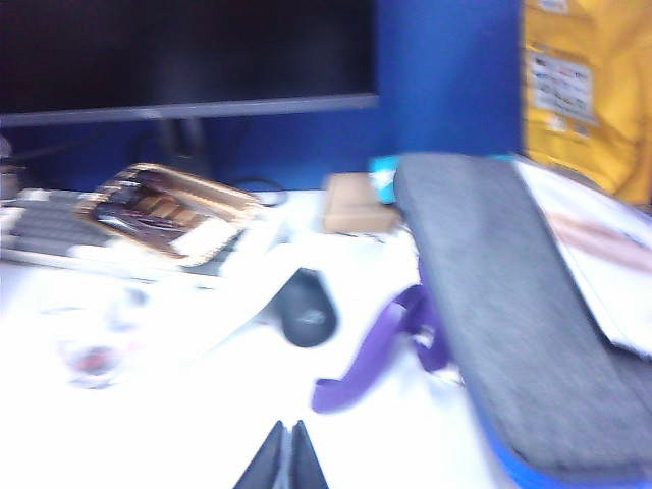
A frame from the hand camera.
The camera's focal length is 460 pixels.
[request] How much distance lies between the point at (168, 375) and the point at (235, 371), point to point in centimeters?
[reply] 6.3 centimetres
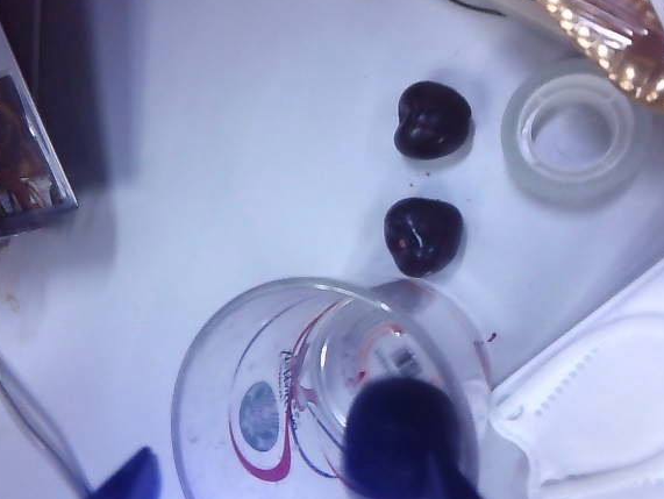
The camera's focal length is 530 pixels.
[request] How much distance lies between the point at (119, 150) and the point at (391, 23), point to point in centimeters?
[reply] 14.5 centimetres
